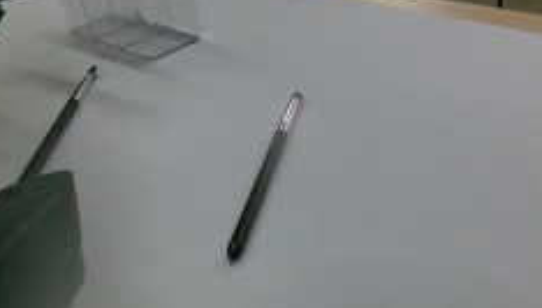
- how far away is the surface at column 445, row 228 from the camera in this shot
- Its depth is about 0.238 m.
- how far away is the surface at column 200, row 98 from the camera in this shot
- Its depth is about 0.361 m.
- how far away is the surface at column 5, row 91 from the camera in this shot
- Its depth is about 0.391 m.
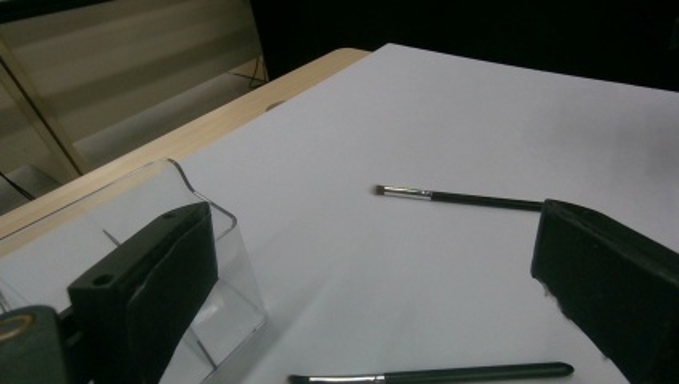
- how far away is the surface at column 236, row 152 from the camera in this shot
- Its depth is about 0.368 m.
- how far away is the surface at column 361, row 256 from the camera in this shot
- Its depth is about 0.255 m.
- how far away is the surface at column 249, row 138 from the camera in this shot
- Its depth is about 0.389 m.
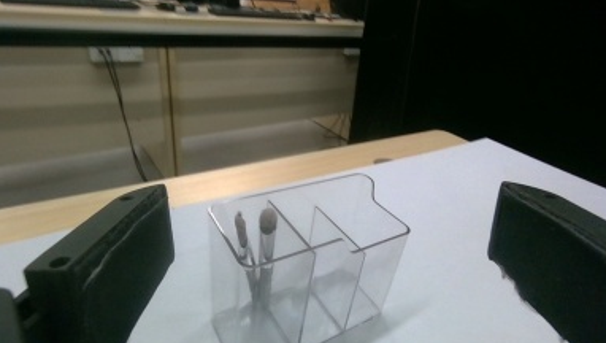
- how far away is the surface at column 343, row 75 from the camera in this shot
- Its depth is about 1.888 m.
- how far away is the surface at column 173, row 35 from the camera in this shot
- Its depth is about 0.943 m.
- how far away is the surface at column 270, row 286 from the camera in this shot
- Its depth is about 0.186 m.
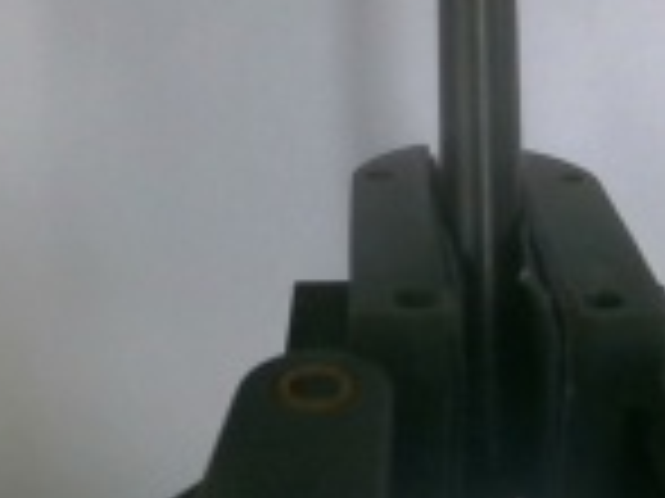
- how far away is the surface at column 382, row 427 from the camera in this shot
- Its depth is about 0.067 m.
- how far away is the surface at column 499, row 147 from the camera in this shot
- Its depth is about 0.093 m.
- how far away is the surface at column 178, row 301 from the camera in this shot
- Its depth is about 0.161 m.
